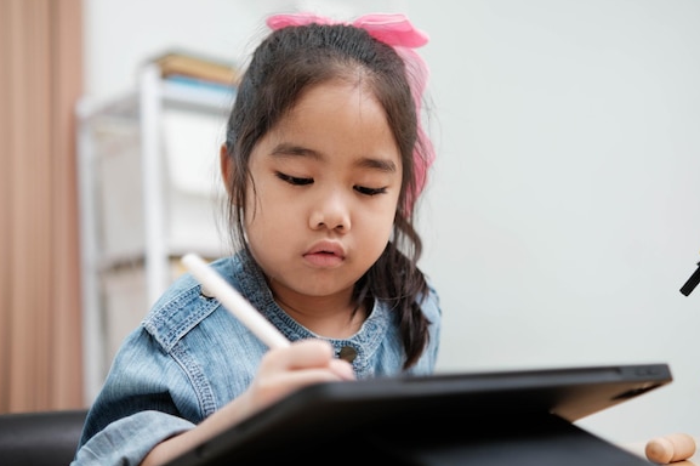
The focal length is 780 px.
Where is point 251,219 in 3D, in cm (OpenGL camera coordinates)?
(-9, 1, -69)

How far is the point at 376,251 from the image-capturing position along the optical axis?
0.70 m

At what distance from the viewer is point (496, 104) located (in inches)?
52.5

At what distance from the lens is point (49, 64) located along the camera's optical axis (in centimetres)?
189

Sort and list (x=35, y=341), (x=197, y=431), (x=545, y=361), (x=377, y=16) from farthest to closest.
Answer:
(x=35, y=341), (x=545, y=361), (x=377, y=16), (x=197, y=431)

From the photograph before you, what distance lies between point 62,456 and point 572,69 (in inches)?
33.1

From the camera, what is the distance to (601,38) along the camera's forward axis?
1057mm

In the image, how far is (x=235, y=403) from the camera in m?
0.43

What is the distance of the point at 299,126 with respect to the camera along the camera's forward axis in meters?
0.67

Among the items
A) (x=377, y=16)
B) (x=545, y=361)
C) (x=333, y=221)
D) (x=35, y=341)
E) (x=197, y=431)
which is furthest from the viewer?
(x=35, y=341)

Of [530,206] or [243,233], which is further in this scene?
[530,206]

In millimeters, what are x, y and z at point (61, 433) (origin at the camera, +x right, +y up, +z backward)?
(-263, -183, -716)

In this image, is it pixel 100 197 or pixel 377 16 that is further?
pixel 100 197

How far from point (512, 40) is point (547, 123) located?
18 cm

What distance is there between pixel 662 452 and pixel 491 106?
0.90 meters

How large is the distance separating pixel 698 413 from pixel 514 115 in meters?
0.62

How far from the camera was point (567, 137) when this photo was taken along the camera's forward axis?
3.75ft

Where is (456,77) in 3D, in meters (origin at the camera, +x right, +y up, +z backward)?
(0.20, 0.29, -1.43)

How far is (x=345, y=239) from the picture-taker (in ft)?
2.19

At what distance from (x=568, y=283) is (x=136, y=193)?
41.1 inches

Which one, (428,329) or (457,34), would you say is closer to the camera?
(428,329)

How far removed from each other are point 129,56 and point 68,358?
2.66 feet

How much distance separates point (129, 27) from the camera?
2.11 metres
